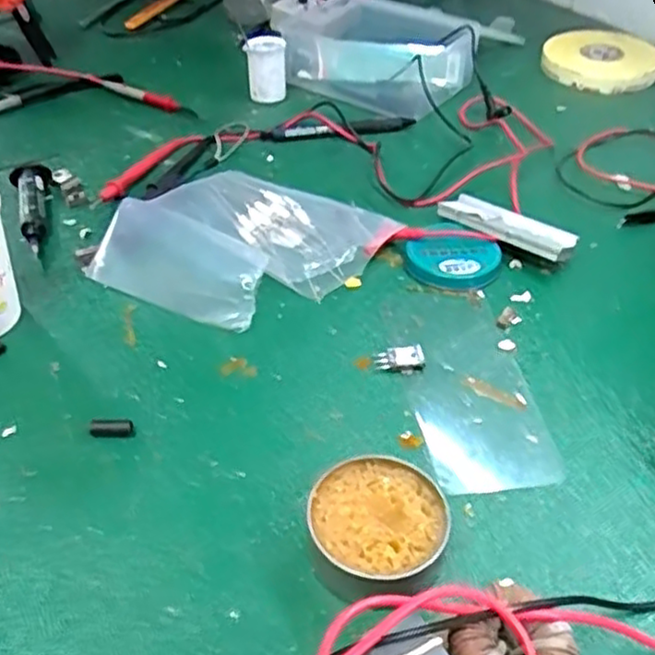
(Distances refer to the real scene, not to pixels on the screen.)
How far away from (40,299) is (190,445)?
0.173 meters

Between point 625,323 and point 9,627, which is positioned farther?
point 625,323

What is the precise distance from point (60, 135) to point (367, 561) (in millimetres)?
519

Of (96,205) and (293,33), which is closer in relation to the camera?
(96,205)

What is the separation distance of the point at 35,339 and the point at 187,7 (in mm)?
612

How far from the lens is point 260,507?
35.7 cm

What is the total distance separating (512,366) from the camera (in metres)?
0.431

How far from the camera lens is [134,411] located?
0.399m

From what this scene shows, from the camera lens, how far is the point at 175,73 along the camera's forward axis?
2.478 ft

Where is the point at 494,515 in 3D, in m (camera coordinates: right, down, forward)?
(0.083, 0.093, 0.355)

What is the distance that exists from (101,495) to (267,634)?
0.112 meters

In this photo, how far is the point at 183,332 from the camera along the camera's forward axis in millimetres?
446

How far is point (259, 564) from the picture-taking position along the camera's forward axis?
334 mm

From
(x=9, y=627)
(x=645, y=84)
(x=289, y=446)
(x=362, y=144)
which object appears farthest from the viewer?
(x=645, y=84)

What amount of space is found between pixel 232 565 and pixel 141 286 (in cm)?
21.7

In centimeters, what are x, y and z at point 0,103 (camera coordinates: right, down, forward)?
(-31.8, -21.8, 67.8)

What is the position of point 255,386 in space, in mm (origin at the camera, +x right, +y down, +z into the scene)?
(-43, 35, 415)

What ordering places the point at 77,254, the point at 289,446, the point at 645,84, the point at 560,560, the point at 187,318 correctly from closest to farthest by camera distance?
1. the point at 560,560
2. the point at 289,446
3. the point at 187,318
4. the point at 77,254
5. the point at 645,84

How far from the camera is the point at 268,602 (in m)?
0.320

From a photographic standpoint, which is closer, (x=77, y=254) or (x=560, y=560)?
(x=560, y=560)

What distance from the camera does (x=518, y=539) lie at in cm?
34.7

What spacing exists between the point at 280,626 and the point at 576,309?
11.08 inches

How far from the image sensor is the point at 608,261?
0.508m
